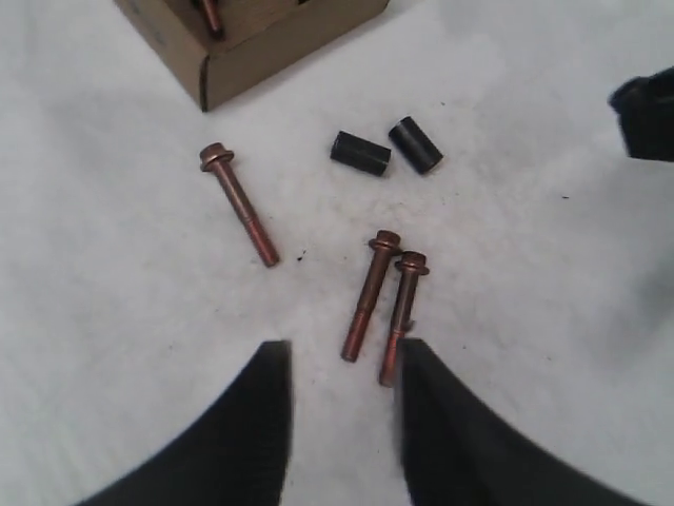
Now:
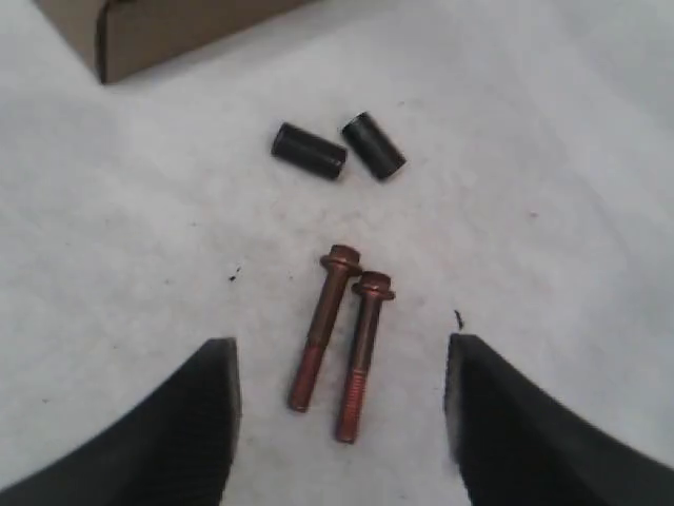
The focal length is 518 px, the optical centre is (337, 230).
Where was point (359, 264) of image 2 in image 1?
[399, 245]
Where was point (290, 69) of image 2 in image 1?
[344, 84]
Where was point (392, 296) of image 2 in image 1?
[427, 272]
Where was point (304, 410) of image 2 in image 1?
[354, 360]
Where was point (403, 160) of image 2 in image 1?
[441, 156]
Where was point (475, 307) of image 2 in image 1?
[503, 280]
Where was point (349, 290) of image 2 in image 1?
[392, 267]
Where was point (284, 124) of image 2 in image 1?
[340, 133]
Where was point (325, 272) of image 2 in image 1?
[373, 252]
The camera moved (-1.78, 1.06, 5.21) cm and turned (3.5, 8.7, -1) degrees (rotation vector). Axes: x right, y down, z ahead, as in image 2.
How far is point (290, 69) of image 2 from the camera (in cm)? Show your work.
Match in image 1: (344, 84)
Lens distortion: small
With the camera's turn undone = (344, 84) rotated by (-3.5, -8.7, 1) degrees = (268, 116)
Disparity in y = 116 - 69 = 47 px
Pixels from centre = 116 - 230 = -114 px
Depth = (focal length × move down - pixels from centre × move ahead) / disparity = (518 × 1.06 - (-114) × 5.21) / 47 = (549.08 - (-593.94)) / 47 = 1143.02 / 47 = 24.3 cm
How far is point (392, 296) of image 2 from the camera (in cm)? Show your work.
Match in image 1: (427, 272)
Lens distortion: small
With the camera's turn undone = (427, 272) rotated by (-3.5, -8.7, 1) degrees = (347, 304)
Disparity in x = 347 - 392 = -45 px
Pixels from centre = 347 - 337 = 10 px
Depth = (focal length × move right - pixels from centre × move ahead) / disparity = (518 × (-1.78) - 10 × 5.21) / (-45) = (-922.04 - 52.1) / (-45) = -974.14 / (-45) = 21.6 cm
